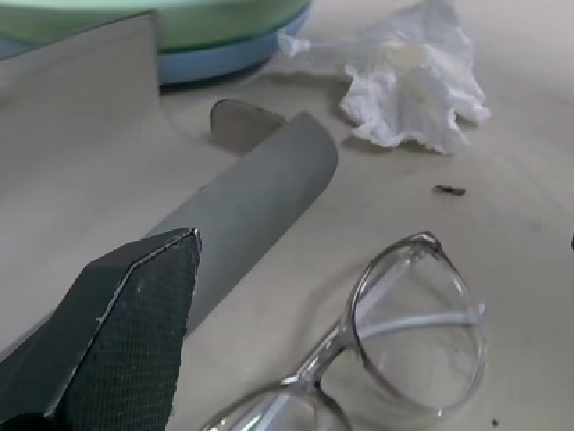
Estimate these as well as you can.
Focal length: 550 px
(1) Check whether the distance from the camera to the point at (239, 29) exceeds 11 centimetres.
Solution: Yes.
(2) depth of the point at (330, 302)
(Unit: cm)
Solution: 15.9 centimetres.
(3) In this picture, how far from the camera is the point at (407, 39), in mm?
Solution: 236 millimetres.
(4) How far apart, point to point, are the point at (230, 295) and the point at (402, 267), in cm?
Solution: 5.3 centimetres.
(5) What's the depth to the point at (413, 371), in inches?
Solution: 5.5 inches.
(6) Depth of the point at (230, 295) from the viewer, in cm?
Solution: 16.1 centimetres.
